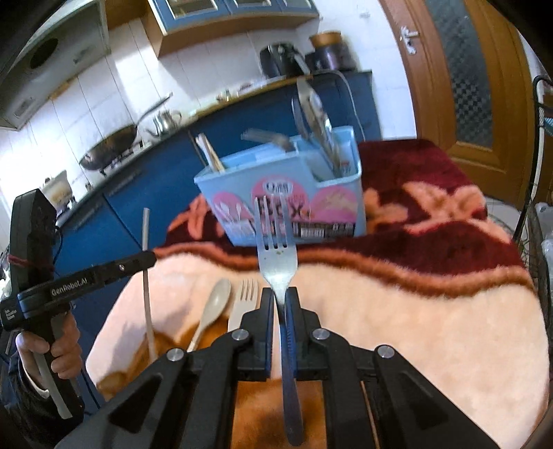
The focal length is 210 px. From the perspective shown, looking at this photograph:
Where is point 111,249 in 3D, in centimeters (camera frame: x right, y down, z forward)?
(-61.3, 3.5, 60.7)

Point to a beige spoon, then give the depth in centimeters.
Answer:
(212, 307), 20.9 centimeters

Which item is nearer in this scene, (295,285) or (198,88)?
(295,285)

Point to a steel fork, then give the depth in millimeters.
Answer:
(276,255), 136 millimeters

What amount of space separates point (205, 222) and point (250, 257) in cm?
16.6

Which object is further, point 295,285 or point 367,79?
point 367,79

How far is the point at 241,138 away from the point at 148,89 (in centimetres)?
73.0

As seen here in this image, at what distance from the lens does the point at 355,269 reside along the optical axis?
191mm

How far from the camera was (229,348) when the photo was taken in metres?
0.069

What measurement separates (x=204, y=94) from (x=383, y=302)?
4.442 ft

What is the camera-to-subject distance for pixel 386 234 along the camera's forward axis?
20.5 centimetres

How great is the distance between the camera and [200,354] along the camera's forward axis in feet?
0.229

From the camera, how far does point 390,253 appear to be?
0.612 ft

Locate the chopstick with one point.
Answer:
(146, 293)

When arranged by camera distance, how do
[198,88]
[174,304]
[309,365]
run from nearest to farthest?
[309,365]
[174,304]
[198,88]

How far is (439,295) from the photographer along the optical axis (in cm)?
13.4

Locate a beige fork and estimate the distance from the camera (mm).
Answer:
[243, 300], 206 mm

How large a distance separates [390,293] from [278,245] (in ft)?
0.346

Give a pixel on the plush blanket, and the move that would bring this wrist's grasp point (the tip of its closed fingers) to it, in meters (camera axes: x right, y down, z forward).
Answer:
(414,311), offset (0.108, 0.020, 0.007)

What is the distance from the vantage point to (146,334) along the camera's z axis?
0.216 meters

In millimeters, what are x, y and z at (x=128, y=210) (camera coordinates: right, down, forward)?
(-527, -104, 611)

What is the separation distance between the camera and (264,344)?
0.249 feet
